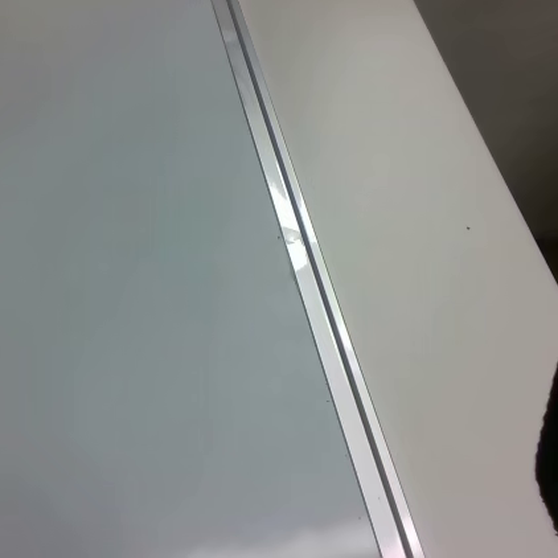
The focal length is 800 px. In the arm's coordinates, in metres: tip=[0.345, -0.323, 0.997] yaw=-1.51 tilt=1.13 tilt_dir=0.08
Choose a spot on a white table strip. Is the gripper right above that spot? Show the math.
White table strip: at (426, 188)
Where the gripper would land: below the image
Offset right in the image ≈ 0.134 m
Offset up in the image ≈ 0.272 m
Image right, in the arm's axes = (cos(yaw), sin(yaw)) = (cos(-1.51), sin(-1.51)) = (0.061, -0.998)
Image up, in the arm's axes = (-sin(yaw), cos(yaw)) = (0.998, 0.061)
Move = offset right · image right + offset up · image up = 0.134 · (0.061, -0.998) + 0.272 · (0.998, 0.061) = (0.280, -0.117) m
New position = tip + move = (0.345, -0.323) + (0.280, -0.117) = (0.625, -0.440) m
Length of the move = √(0.280² + (-0.117)²) = 0.303 m
Lined up (within 0.02 m)? 0.303 ≥ 0.02, so no
